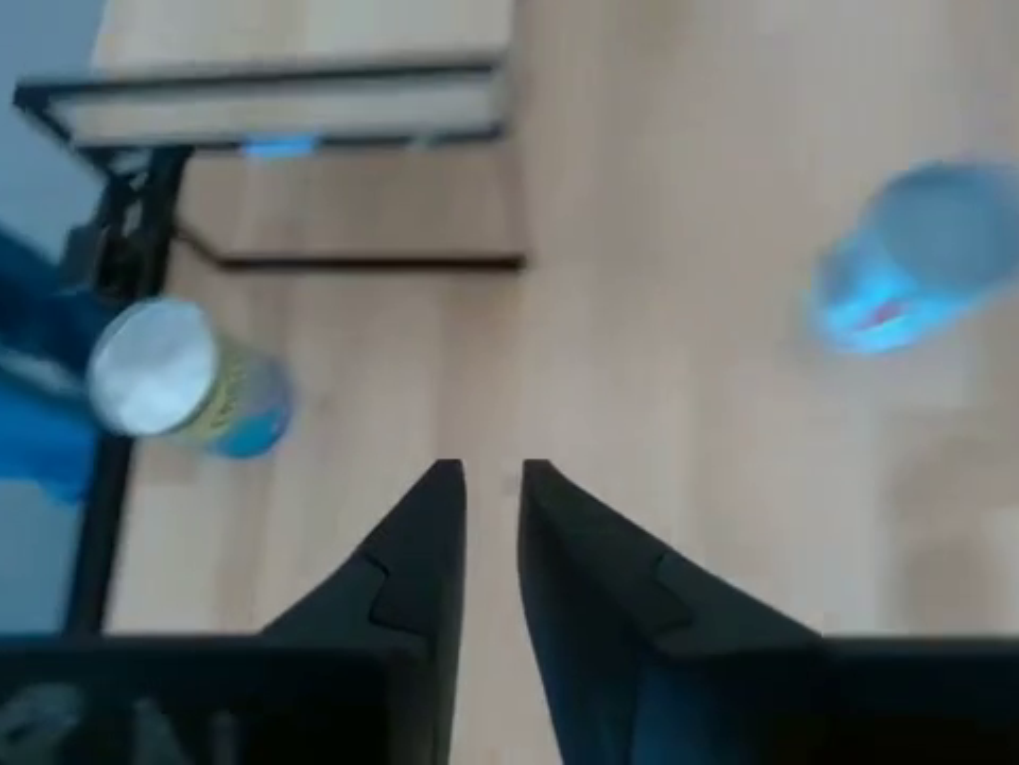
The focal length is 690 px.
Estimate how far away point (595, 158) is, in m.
0.421
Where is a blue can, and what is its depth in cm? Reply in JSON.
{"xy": [945, 243], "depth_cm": 29.3}
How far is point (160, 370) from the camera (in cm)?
33.1
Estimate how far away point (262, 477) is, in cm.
41.5
